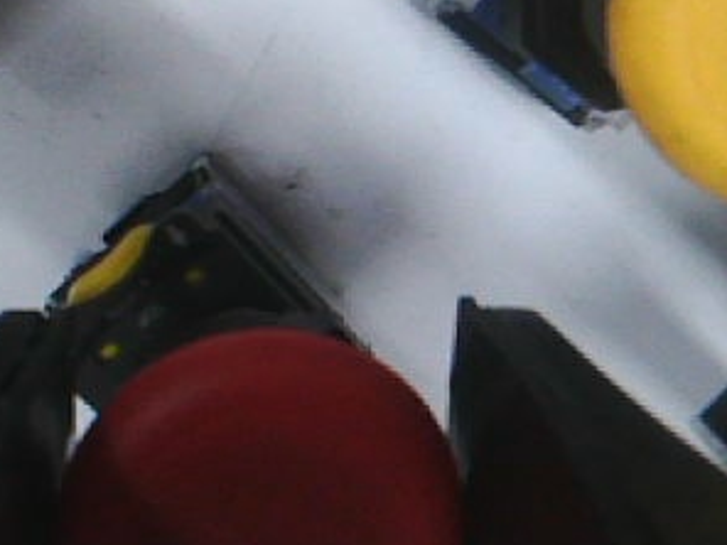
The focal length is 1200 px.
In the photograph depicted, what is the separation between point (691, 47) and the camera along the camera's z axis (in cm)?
10.6

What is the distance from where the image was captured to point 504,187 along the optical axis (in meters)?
0.188

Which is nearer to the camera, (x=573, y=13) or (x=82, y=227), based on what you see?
(x=573, y=13)

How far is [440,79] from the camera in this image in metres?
0.181

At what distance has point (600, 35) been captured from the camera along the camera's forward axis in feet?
0.462

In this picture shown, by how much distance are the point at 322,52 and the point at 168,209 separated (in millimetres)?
38

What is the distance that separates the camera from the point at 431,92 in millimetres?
181

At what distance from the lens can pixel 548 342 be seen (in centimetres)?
11.8

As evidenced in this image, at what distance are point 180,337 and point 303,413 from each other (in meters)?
0.046

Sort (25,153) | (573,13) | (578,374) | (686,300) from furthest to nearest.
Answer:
(686,300) → (25,153) → (573,13) → (578,374)

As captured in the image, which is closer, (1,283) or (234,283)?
(234,283)

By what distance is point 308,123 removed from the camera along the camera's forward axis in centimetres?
17.9

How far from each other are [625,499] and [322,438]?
3.3cm

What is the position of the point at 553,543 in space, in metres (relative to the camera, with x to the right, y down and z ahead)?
(0.014, 0.021, 0.098)

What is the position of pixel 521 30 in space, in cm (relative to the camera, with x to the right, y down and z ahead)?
(2.0, -3.0, 15.1)

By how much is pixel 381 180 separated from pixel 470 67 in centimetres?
2.2

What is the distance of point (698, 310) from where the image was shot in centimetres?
19.9

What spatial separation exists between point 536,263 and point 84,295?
0.075 metres

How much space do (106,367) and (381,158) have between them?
54 millimetres

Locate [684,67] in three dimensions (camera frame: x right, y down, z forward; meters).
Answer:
(0.028, -0.018, 0.107)

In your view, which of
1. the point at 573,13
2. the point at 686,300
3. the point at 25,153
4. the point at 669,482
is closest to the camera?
the point at 669,482

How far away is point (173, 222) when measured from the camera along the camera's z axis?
151 millimetres

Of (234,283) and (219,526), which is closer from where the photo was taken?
(219,526)
